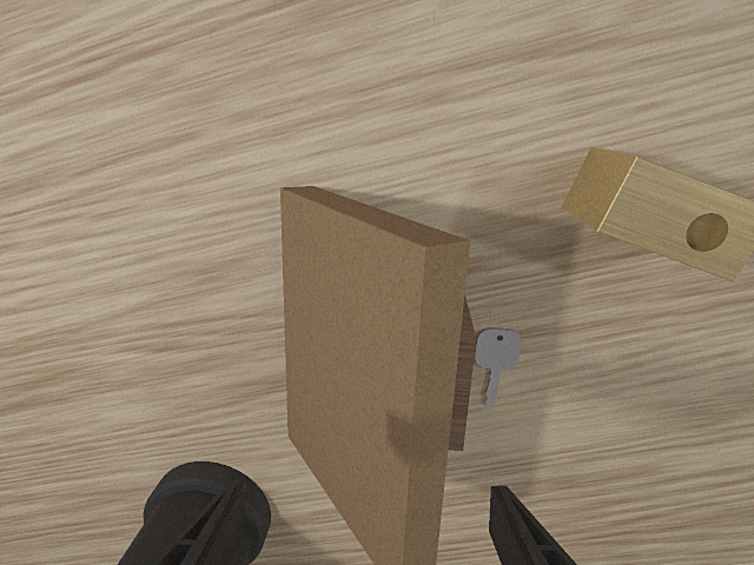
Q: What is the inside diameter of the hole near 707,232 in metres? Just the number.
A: 0.017
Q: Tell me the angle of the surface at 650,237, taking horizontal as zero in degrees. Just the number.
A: 0
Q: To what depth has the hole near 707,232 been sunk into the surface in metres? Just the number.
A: 0.011
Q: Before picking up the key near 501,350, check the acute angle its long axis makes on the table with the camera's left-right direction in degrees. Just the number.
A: 87
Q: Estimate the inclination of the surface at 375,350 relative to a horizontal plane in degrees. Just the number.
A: 54
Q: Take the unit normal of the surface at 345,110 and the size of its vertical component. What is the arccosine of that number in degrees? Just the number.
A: 0
